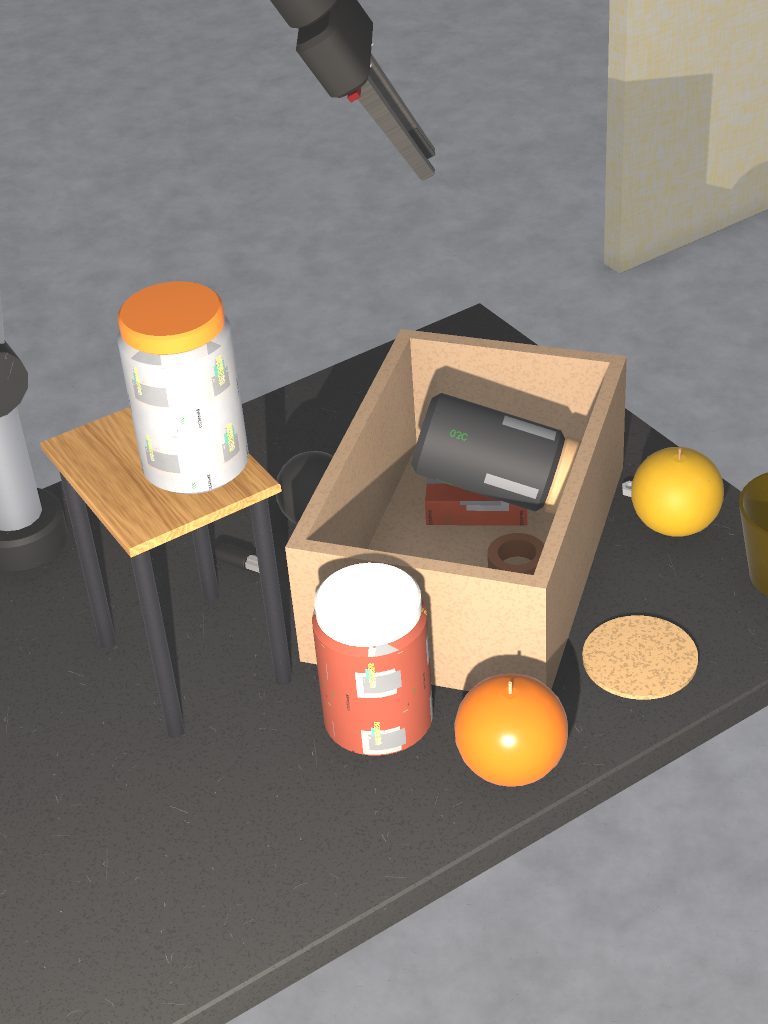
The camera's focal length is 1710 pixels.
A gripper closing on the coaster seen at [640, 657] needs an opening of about 0.09 metres.
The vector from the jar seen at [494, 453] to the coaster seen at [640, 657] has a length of 0.20 metres.
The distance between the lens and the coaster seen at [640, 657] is 1.33 metres.
